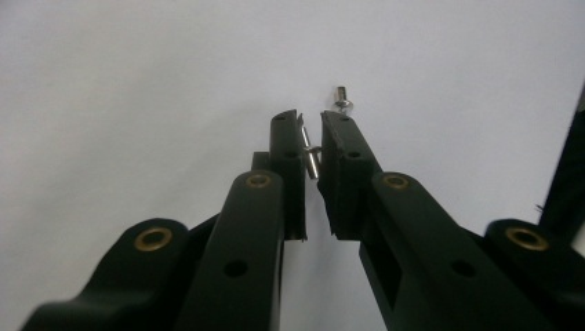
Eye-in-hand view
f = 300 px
Please tell me the depth of the spot at pixel <326, 188> as seen from the camera. Give it in centimeters.
approx. 10.4 cm
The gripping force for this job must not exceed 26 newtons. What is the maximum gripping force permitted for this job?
26 newtons
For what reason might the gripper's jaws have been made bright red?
The jaws are black, not red.
From where this photo was taken, how far away is the screw at <341, 98> (centimeters)?
approx. 13.0 cm
Camera distance of the spot at pixel <115, 39> (centimeters)?
approx. 12.1 cm
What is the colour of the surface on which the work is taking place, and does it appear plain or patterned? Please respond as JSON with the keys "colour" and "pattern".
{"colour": "white", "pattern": "plain"}
Could you estimate how far the spot at pixel <195, 217> is from the camera (centimeters)?
approx. 11.2 cm
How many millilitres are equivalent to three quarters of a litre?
750 millilitres
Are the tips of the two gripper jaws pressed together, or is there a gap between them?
There is a gap between them.
